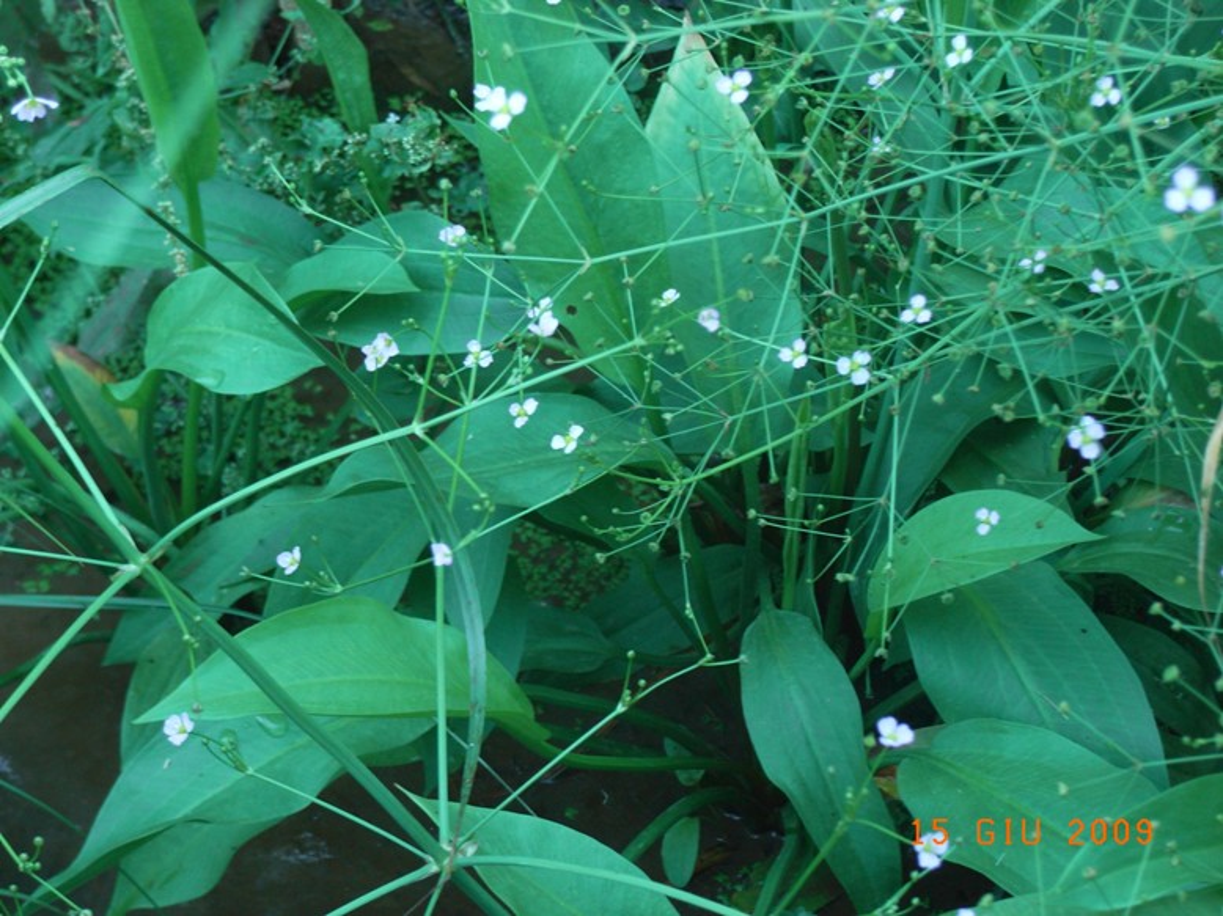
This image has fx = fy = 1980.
Question: How long is the broad green leaf @ column 722, row 255, measured along its longest visible side?
Answer: ~19.2 centimeters

Question: distance the broad green leaf @ column 722, row 255 and the lance-shaped leaf @ column 345, row 670
Answer: ~26.0 centimeters

Question: Estimate the camera's range to the lance-shaped leaf @ column 345, row 670.
Answer: ~79.9 centimeters

